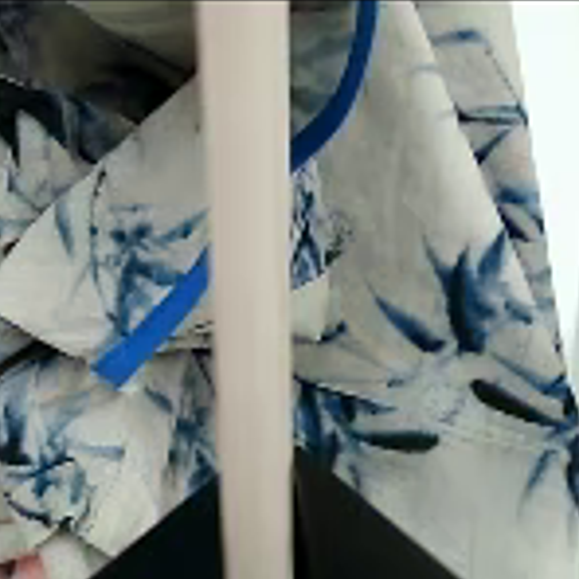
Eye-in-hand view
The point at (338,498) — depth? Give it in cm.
It's about 9.1 cm away.
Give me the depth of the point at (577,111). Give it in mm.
Its depth is about 361 mm.
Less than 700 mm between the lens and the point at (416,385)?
Yes
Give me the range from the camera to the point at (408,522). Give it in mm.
293 mm.
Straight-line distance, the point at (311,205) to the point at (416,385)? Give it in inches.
My estimate is 2.7 in.
